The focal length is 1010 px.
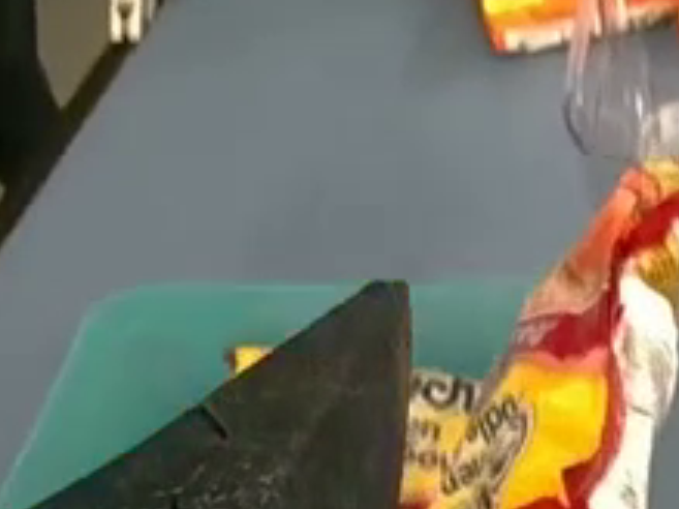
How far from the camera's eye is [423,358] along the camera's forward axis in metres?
0.356

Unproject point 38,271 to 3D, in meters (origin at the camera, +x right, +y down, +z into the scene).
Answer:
(-0.134, 0.006, 0.501)

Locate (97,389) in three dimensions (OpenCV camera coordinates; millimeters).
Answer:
(-81, 46, 377)

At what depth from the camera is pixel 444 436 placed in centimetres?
33.5

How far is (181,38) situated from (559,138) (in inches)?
9.95

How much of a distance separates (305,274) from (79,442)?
0.124 m

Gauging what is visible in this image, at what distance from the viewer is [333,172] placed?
1.633ft

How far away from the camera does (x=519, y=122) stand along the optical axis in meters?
0.486

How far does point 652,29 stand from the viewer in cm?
50.7

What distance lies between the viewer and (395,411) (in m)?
0.097

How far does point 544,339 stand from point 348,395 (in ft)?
0.500

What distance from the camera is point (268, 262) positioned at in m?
0.467

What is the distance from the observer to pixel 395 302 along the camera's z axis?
100 mm

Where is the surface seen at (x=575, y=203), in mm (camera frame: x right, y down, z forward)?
(106, -23, 441)

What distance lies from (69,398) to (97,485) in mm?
309

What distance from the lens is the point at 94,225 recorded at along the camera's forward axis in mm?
515
